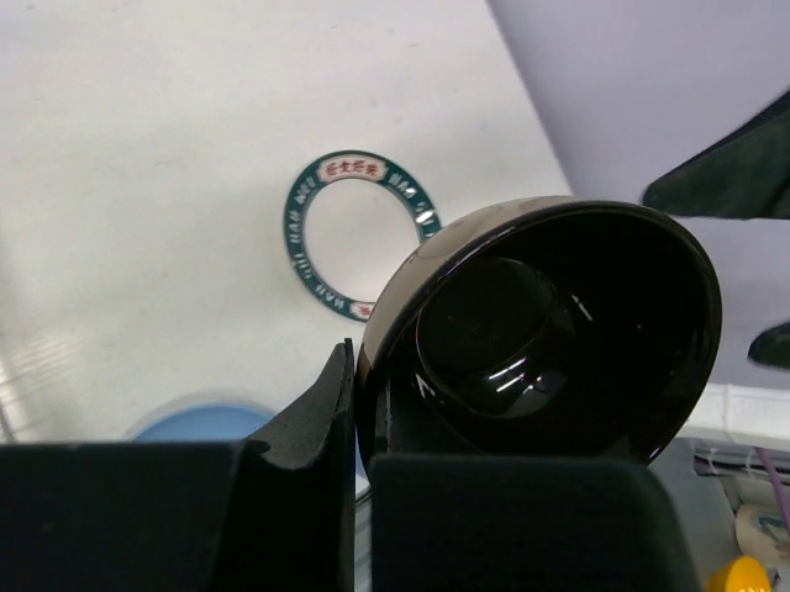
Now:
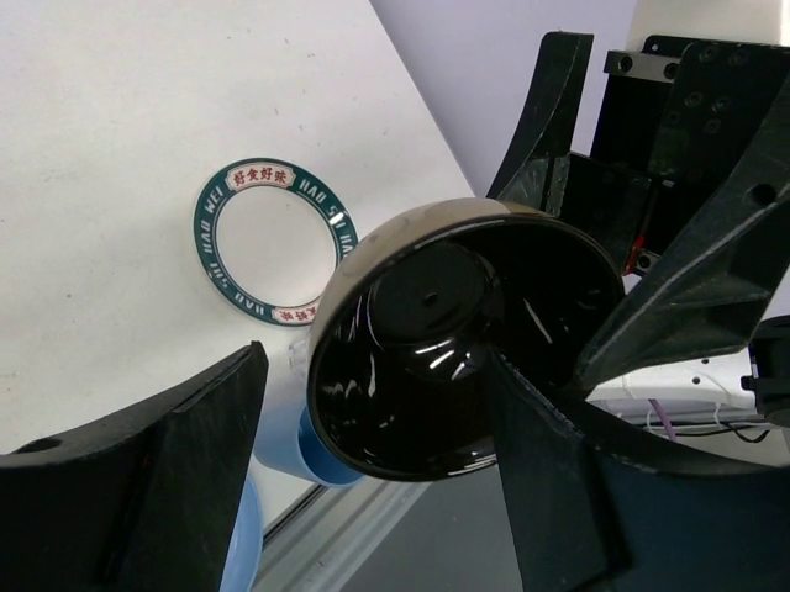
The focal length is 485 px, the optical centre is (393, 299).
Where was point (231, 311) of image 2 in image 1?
[311, 302]
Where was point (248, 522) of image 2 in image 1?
hidden
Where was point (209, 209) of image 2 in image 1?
[299, 199]
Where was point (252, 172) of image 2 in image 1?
[344, 164]
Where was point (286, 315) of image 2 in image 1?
[365, 310]
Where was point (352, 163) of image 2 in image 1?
[446, 159]
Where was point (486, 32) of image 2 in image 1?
[605, 22]
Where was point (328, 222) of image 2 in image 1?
[416, 219]
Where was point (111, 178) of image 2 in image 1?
[212, 165]
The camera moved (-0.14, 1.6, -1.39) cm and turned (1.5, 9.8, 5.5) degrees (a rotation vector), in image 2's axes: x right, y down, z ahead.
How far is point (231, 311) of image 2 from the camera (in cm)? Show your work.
In image 1: (311, 302)
Lens distortion: small
Without the rotation = (311, 302) rotated by (-1.5, -9.8, -5.5) degrees = (224, 327)
Disparity in y = 327 - 311 = 16 px
Pixels from centre = 327 - 299 = 28 px
Depth = (focal length * move down - pixels from centre * move ahead) / disparity = (485 * 1.6 - 28 * (-1.39)) / 16 = (776 - (-38.92)) / 16 = 814.92 / 16 = 50.9 cm
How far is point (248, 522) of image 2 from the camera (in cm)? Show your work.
In image 1: hidden, so can't triangulate
Depth by eye: about 44.3 cm
